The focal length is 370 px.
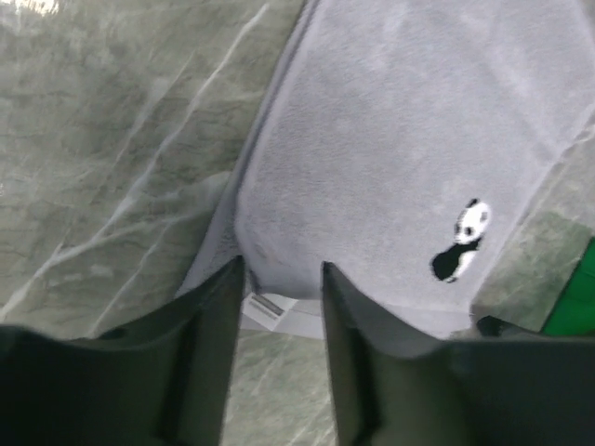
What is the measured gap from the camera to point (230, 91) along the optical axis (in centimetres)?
14.5

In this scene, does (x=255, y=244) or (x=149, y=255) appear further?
(x=255, y=244)

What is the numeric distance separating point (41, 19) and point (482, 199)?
27.8 cm

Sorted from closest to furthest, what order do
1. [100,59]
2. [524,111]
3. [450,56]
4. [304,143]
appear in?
1. [100,59]
2. [304,143]
3. [450,56]
4. [524,111]

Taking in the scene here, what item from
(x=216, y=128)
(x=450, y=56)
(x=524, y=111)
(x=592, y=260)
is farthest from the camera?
(x=592, y=260)

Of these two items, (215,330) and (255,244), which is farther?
(255,244)

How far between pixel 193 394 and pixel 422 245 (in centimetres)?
20.1

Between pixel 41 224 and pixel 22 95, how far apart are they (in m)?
0.043

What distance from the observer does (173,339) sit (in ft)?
0.231

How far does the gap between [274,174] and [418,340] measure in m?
0.114

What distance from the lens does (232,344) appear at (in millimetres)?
126

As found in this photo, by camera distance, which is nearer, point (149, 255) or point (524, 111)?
point (149, 255)

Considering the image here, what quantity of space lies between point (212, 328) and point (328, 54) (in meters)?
0.129

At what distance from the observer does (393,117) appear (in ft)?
0.646

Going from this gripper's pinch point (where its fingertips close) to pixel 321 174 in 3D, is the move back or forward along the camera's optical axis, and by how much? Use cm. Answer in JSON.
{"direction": "forward", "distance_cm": 3.4}

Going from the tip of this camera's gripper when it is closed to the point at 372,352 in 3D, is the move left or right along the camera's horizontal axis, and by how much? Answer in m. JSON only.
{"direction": "right", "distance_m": 0.018}

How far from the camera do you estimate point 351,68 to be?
171 millimetres

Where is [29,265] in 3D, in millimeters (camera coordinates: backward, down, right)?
(-128, 14, -95)

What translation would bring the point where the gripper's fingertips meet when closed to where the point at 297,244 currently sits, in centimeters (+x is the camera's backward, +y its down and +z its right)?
(-4.1, -0.8, 0.7)

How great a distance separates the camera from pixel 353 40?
16.7 cm

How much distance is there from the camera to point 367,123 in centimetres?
18.9

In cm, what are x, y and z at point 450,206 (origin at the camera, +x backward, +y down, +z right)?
(-25.3, -1.3, 10.8)

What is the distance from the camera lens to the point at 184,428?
0.076 metres

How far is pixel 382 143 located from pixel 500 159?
0.424 feet

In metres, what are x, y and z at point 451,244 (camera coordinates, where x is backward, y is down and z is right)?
(-0.267, 0.014, 0.114)

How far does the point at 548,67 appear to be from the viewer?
0.264 m

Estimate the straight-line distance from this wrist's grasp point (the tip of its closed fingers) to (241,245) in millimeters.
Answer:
32
